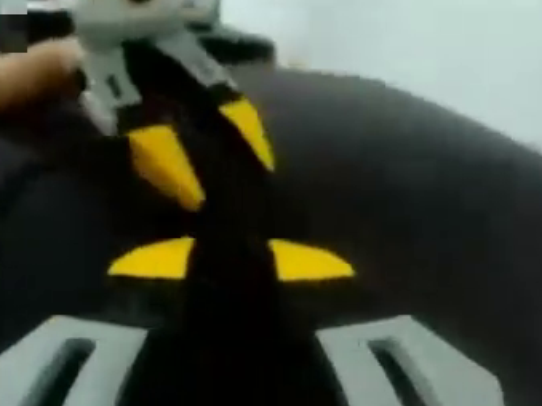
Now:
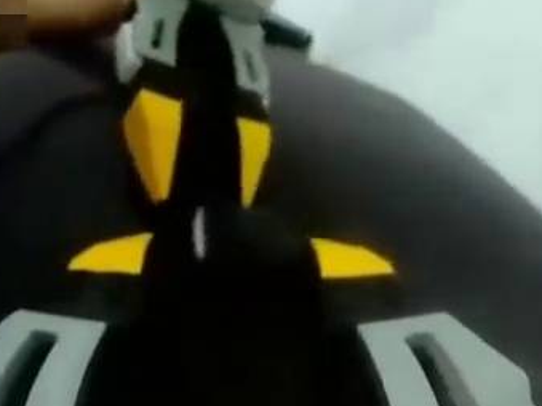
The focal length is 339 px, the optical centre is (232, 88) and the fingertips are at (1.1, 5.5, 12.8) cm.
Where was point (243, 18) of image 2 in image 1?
[173, 36]
